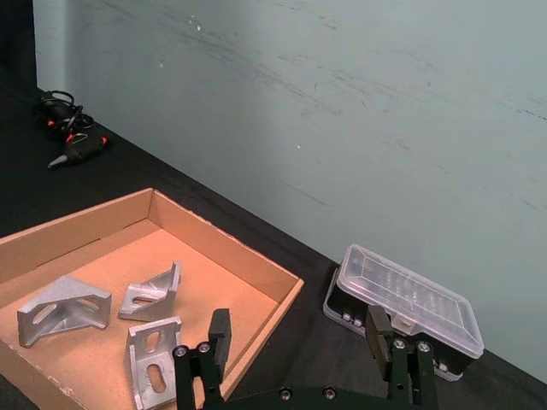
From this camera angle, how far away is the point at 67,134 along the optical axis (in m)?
0.46

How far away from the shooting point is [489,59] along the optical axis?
1.746 ft

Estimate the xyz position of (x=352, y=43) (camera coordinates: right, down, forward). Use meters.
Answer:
(0.146, -0.299, 0.615)

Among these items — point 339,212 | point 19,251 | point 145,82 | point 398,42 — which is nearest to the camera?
point 19,251

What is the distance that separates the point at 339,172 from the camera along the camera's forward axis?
696 millimetres

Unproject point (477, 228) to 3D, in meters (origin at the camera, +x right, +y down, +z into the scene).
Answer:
(0.375, 0.042, 0.613)

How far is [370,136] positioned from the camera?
2.128 ft

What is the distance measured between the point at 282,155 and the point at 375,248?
28.3 centimetres

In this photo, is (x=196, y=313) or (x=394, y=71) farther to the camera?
(x=394, y=71)

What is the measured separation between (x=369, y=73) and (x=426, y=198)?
257mm

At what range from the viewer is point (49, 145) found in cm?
45.6

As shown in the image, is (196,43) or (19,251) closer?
(19,251)

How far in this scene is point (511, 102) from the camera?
536 millimetres

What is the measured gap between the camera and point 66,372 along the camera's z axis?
22.2cm

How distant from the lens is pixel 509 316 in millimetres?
632

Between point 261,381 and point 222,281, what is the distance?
0.361 feet

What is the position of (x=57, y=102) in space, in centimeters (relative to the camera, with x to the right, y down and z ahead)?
(-30.5, -14.7, 47.3)

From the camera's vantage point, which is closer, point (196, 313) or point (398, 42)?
point (196, 313)

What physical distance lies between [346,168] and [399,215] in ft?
0.46

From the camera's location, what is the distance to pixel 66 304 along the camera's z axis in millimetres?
239

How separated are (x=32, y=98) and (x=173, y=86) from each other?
326mm

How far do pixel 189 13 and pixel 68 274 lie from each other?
0.67 metres

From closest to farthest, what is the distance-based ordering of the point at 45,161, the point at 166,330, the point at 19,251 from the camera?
the point at 166,330 < the point at 19,251 < the point at 45,161
